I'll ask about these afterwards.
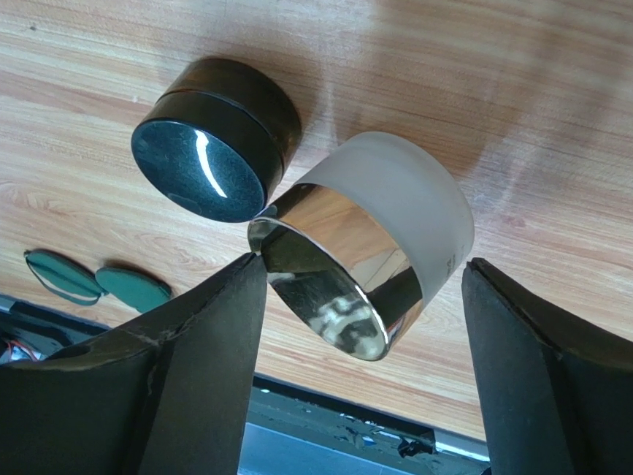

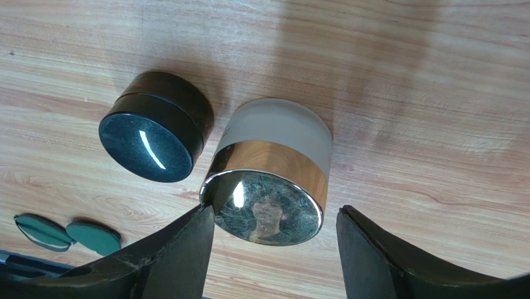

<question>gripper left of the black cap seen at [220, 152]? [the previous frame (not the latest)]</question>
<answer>No.</answer>
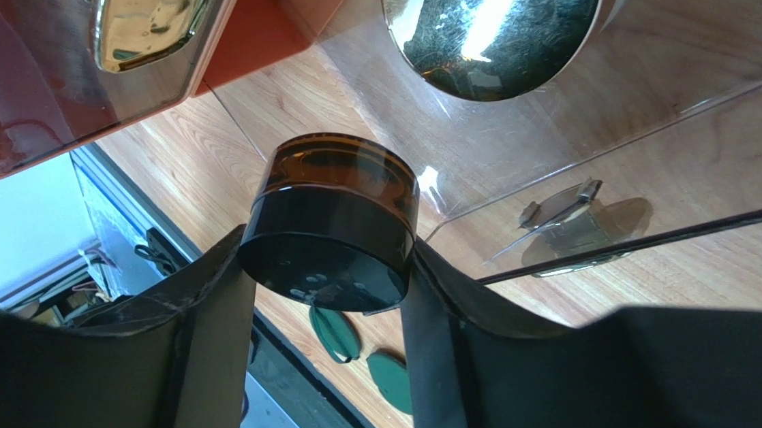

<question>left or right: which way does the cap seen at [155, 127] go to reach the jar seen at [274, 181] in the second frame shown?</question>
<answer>Right.</answer>
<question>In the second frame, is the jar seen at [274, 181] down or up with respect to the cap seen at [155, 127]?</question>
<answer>Down.</answer>
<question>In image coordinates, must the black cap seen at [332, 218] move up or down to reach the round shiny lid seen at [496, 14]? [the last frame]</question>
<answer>Up.</answer>
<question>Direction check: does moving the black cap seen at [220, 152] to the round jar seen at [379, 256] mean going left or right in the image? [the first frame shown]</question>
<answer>Right.</answer>
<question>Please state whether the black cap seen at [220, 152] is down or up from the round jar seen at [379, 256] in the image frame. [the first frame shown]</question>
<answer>Up.</answer>
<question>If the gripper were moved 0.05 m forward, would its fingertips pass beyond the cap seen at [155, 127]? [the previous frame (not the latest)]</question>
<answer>Yes.</answer>
